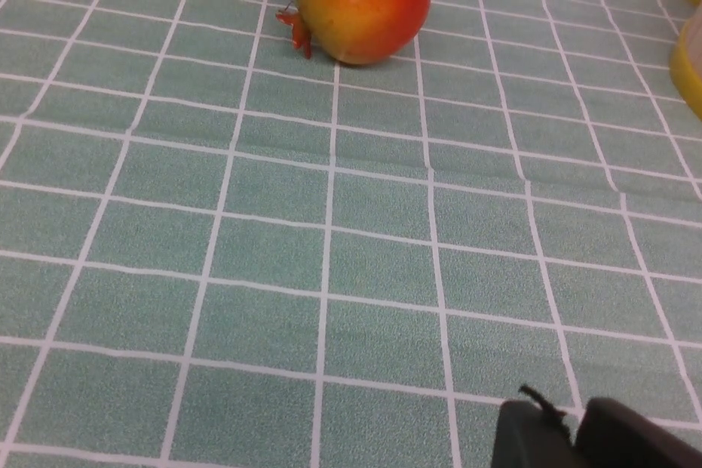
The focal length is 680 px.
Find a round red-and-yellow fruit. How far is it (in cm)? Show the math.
Location: (363, 29)
Edge pixels: (292, 32), (418, 32)
Size in pixels = 418 - 292 = 126 px
Physical size ~ 7.1 cm
Distance = focal length * physical size / size in pixels = 680 * 7.1 / 126 = 38.3 cm
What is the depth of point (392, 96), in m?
0.384
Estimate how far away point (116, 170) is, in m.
0.309
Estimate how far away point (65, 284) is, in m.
0.260
